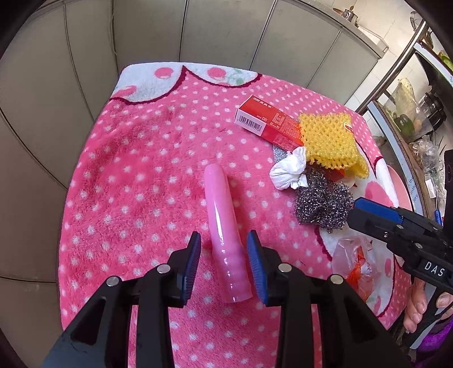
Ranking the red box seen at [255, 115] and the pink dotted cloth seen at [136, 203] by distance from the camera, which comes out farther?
The red box
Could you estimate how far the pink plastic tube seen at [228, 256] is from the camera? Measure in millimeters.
Around 117 millimeters
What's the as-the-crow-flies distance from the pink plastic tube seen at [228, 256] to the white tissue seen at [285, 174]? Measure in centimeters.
Around 8.7 centimeters
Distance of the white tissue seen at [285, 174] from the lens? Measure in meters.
Around 0.151 meters
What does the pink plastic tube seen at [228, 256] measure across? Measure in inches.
Around 0.8 inches
